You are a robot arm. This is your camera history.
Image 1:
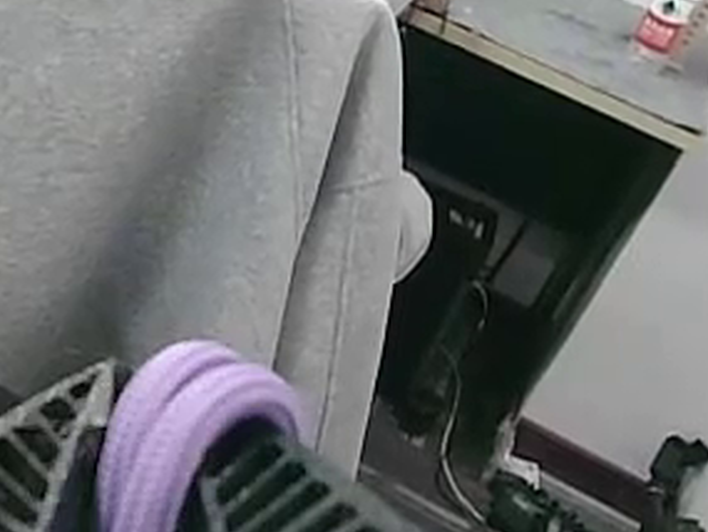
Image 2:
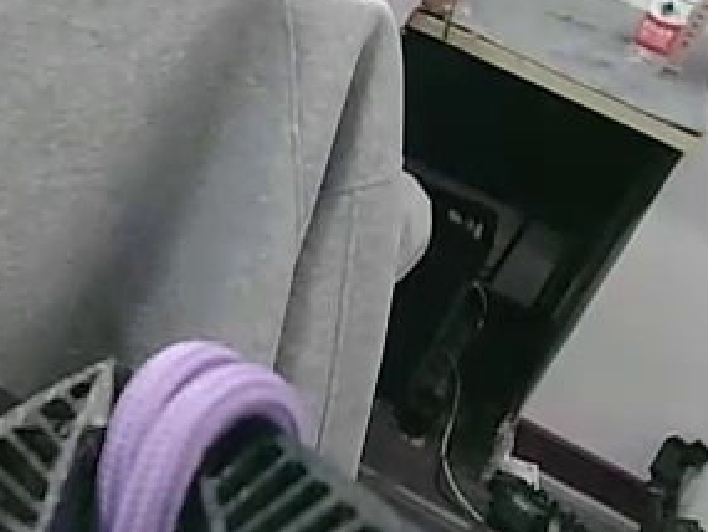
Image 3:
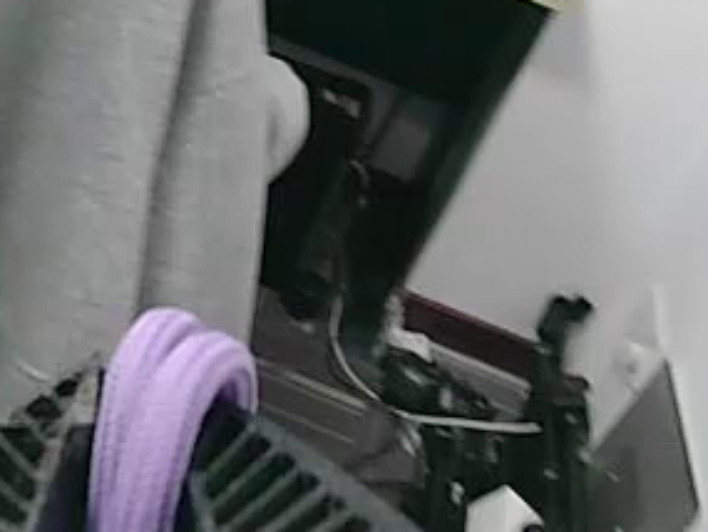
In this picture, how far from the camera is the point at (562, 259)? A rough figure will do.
Its depth is about 203cm.

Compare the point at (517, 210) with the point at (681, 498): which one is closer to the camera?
The point at (681, 498) sits closer.

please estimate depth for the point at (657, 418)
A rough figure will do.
Roughly 155cm.

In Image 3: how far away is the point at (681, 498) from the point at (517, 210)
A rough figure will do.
The distance is about 73cm.

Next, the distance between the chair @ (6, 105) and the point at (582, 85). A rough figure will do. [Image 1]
My estimate is 112cm.

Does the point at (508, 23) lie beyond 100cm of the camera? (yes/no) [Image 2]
Yes.

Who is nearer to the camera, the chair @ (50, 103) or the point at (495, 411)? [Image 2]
The chair @ (50, 103).

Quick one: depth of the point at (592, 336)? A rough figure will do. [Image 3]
Looks like 195cm.

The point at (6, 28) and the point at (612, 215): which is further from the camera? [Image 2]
That's the point at (612, 215).

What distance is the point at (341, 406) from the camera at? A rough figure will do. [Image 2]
I'd say 88cm.

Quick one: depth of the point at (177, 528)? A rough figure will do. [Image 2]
It's about 12cm away.

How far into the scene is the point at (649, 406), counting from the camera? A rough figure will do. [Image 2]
211cm.

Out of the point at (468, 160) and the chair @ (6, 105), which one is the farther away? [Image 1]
The point at (468, 160) is deeper.

